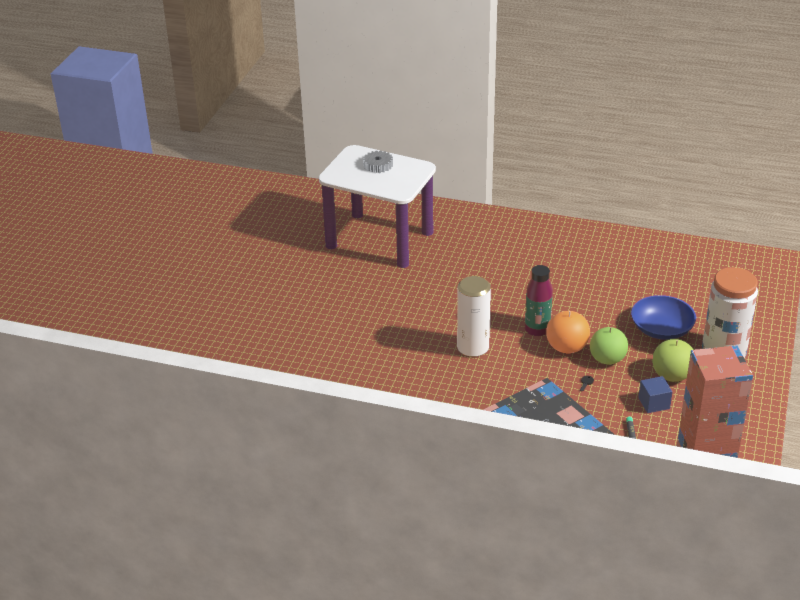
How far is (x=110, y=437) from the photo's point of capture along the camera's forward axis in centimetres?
151.5

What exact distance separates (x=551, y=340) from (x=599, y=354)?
83 millimetres

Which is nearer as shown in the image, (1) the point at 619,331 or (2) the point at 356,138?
(1) the point at 619,331

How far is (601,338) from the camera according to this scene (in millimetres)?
2173

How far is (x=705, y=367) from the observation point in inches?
73.93

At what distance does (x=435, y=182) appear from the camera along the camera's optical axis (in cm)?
360.1

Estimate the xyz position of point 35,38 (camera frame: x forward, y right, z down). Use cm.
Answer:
(472.2, -128.3, -92.0)

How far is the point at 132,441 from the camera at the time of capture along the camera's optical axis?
4.946 ft

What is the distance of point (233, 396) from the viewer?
1414 millimetres

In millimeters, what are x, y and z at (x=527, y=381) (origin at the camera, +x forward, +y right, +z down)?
(2173, 206, 132)

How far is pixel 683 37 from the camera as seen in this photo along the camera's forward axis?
15.198ft

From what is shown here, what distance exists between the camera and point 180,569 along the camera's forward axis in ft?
5.339

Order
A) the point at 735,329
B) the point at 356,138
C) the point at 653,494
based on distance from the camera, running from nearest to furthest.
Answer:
the point at 653,494
the point at 735,329
the point at 356,138

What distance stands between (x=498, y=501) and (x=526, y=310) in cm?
88.4

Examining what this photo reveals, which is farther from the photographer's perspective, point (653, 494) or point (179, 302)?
point (179, 302)

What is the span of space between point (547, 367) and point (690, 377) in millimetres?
327

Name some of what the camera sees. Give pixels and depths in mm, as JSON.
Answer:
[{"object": "box", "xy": [715, 401], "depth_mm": 1885}, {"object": "jar", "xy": [730, 309], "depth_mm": 2121}]

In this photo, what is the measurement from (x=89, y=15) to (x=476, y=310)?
10.340ft
